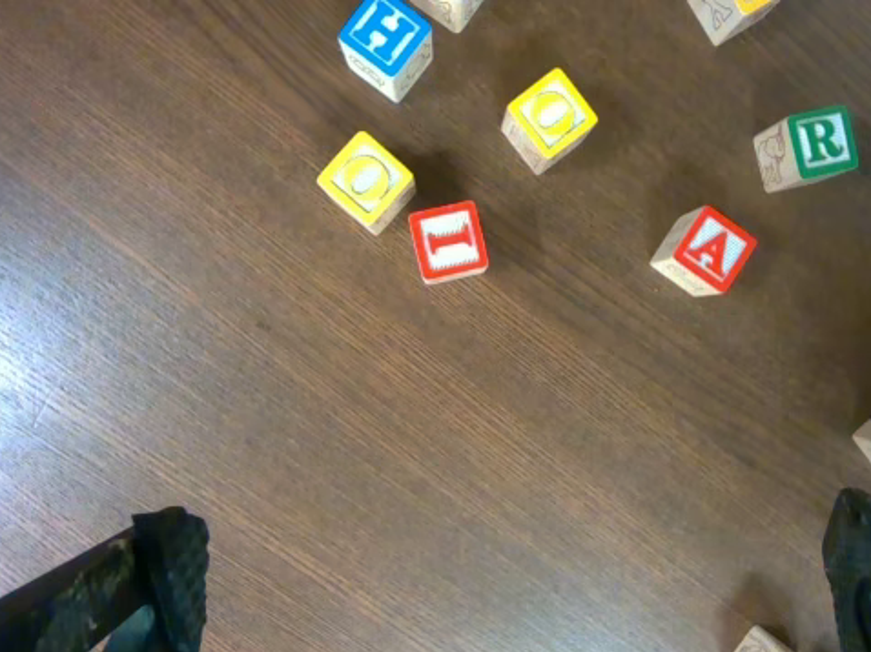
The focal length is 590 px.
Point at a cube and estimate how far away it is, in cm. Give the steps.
Position in the image: (553, 119)
Edge pixels: (524, 91), (570, 150)
Span in the image = sqrt((570 - 524)^2 + (150 - 91)^2) = 75 px
Actual span ≈ 3.3 cm
Depth = focal length * actual span / span in the image = 590 * 3.3 / 75 = 26.0 cm
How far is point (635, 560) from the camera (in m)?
0.30
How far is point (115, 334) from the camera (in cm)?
27.5
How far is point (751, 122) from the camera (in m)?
0.30
